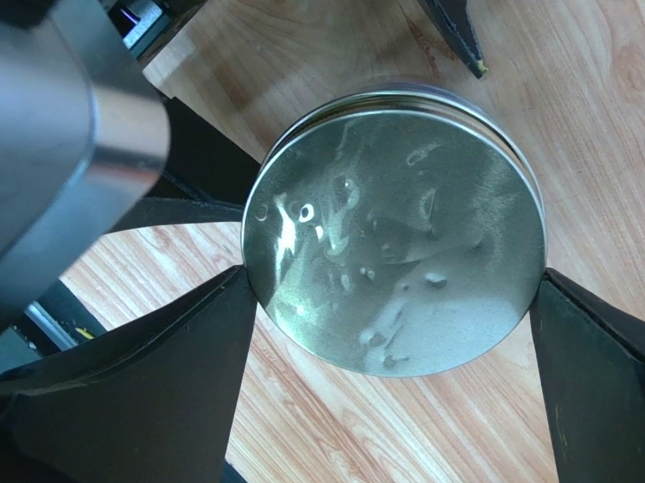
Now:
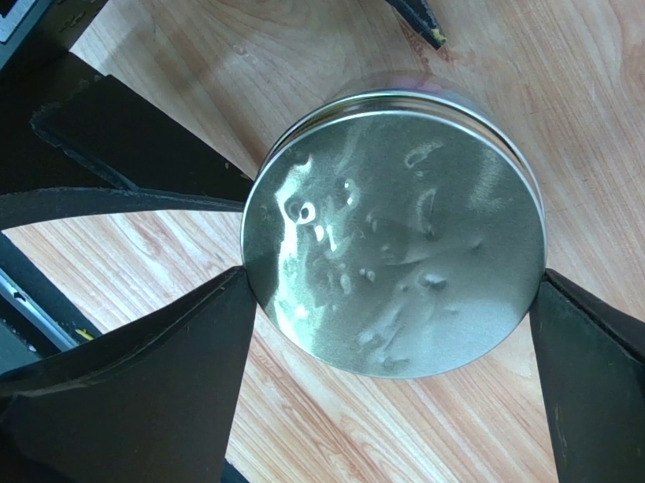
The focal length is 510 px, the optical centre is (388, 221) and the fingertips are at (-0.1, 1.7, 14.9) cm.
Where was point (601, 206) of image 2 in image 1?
[594, 197]
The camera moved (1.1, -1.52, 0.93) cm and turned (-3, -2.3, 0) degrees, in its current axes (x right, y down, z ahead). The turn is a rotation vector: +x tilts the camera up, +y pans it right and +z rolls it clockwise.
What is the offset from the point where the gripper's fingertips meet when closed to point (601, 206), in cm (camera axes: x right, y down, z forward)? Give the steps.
Match in image 1: (594, 197)
Lens distortion: small
Without the rotation = (594, 197) rotated by (3, 2.3, 0) degrees = (619, 169)
Shift in y = 169 − 206 = -37 px
Pixels from centre = 169 − 221 = -52 px
Depth = (focal length × move down − pixels from centre × move ahead) / shift = (510 × (-1.52) − (-52) × 0.93) / (-37) = (-775.2 − (-48.36)) / (-37) = -726.84 / (-37) = 19.6 cm
Right of the camera = (x − centre x) × depth / focal length = (601 − 388) × 19.6 / 510 = 8.2 cm
Down from the camera = (y − centre y) × depth / focal length = (206 − 221) × 19.6 / 510 = -0.6 cm
From the fingertips = (right, down, depth) − fingertips = (8.2, -0.6, 19.6) − (-0.1, 1.7, 14.9) = (8.3, -2.3, 4.7) cm
Would closing now pinch that exact spot? no
